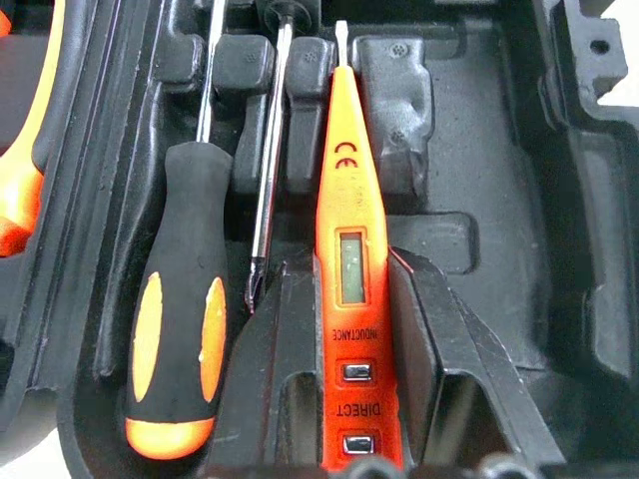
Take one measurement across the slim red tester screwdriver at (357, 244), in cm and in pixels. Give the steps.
Actual span ≈ 1.6 cm
Endpoints: (315, 246), (386, 244)
Span in the image = √((386 - 315)² + (246 - 244)²) = 71 px
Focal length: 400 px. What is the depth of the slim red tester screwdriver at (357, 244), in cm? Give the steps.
Depth = focal length × actual span / span in the image = 400 × 1.6 / 71 = 9.0 cm
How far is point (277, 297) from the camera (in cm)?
7.6
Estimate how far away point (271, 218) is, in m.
0.11
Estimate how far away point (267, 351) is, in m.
0.06
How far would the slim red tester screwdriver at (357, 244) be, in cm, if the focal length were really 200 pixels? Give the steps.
Depth = focal length × actual span / span in the image = 200 × 1.6 / 71 = 4.5 cm
